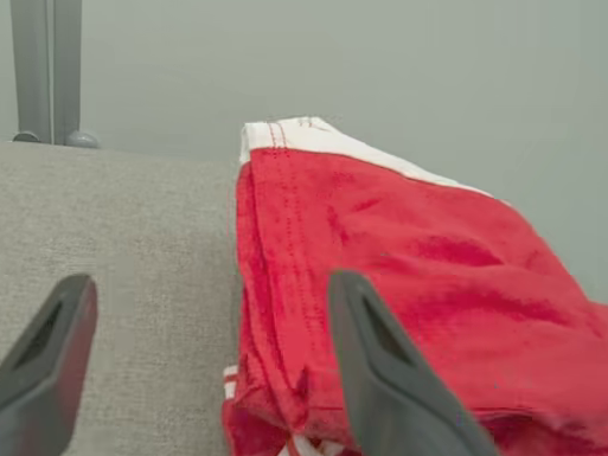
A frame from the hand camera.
[request] the spot at pixel (418, 290) vs the spot at pixel (46, 259), which is further away
A: the spot at pixel (46, 259)
B: the spot at pixel (418, 290)
[reply] A: the spot at pixel (46, 259)
[request] Which is closer to where the photo was taken from, the spot at pixel (109, 381) or the spot at pixel (563, 187)?
A: the spot at pixel (109, 381)
B: the spot at pixel (563, 187)
[reply] A: the spot at pixel (109, 381)
[request] What's the spatial distance between the spot at pixel (418, 290) and the spot at pixel (46, 259)?
A: 37 cm
B: 18 cm
[reply] B: 18 cm
[request] Determine the additional camera distance of the spot at pixel (61, 220) over the spot at pixel (180, 436).
A: 5 cm
B: 17 cm
C: 3 cm
D: 9 cm
[reply] D: 9 cm
